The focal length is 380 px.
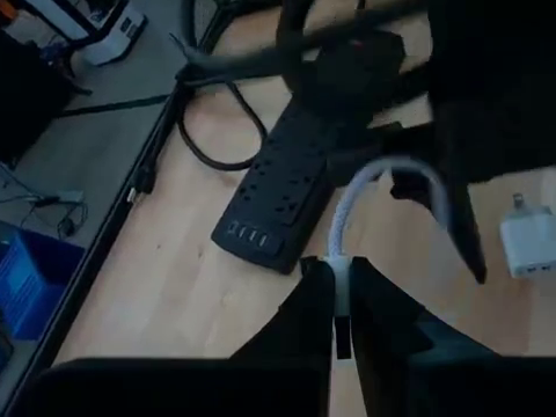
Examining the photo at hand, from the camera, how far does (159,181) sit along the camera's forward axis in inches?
21.00

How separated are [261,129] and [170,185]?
5.88 inches

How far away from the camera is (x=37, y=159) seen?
9.111ft

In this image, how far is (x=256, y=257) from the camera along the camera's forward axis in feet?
1.162

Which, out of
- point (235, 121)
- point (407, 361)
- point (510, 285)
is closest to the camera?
point (407, 361)

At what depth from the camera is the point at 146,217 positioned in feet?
1.673

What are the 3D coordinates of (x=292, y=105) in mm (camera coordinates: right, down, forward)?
(17, -115, 422)

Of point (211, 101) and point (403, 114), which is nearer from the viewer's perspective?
point (403, 114)

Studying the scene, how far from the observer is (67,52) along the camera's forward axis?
305.3cm

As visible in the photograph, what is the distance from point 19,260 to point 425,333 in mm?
1414

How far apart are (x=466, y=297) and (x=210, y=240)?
0.890ft

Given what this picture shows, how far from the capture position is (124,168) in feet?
7.103

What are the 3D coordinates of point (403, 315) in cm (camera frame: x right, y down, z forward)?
(2.4, 2.0, 6.9)

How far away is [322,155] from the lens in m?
0.365

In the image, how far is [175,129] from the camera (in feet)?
1.870

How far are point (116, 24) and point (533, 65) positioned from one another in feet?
10.825

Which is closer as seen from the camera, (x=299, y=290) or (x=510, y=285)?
(x=299, y=290)

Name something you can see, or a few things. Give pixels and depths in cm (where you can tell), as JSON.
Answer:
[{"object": "thin white cable", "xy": [342, 211]}, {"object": "black power strip", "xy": [289, 190], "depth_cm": 36.5}]
